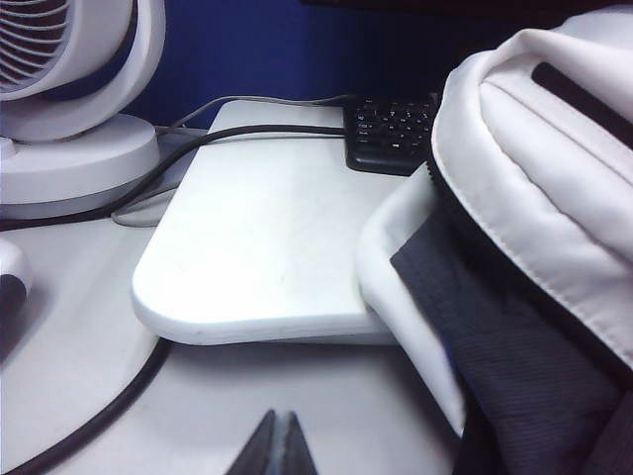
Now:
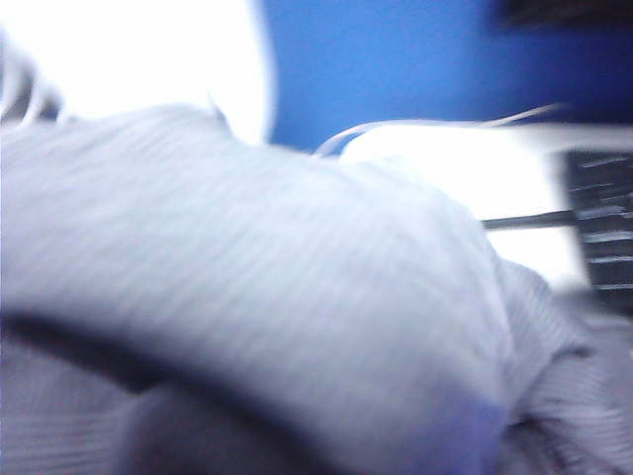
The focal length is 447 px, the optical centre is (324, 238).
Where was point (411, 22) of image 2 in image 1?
[264, 18]
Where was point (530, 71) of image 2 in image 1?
[336, 57]
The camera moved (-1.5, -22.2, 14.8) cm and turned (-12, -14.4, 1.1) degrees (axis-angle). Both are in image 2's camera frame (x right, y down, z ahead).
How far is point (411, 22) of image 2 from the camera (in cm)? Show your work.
Match in image 1: (264, 18)
Lens distortion: small
Without the rotation = (264, 18) rotated by (12, 14.4, -1.1) degrees = (371, -113)
Shift in y = -113 − 22 = -135 px
Pixels from centre = -113 − 238 = -351 px
Depth = (focal length × move down − pixels from centre × move ahead) / shift = (447 × (-22.2) − (-351) × 14.8) / (-135) = (-9923.4 − (-5194.8)) / (-135) = -4728.6 / (-135) = 35.0 cm
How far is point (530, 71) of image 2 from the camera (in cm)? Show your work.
Match in image 1: (336, 57)
Lens distortion: small
Without the rotation = (336, 57) rotated by (12, 14.4, -1.1) degrees = (456, -77)
Shift in y = -77 − 71 = -148 px
Pixels from centre = -77 − 238 = -315 px
Depth = (focal length × move down − pixels from centre × move ahead) / shift = (447 × (-22.2) − (-315) × 14.8) / (-148) = (-9923.4 − (-4662)) / (-148) = -5261.4 / (-148) = 35.5 cm
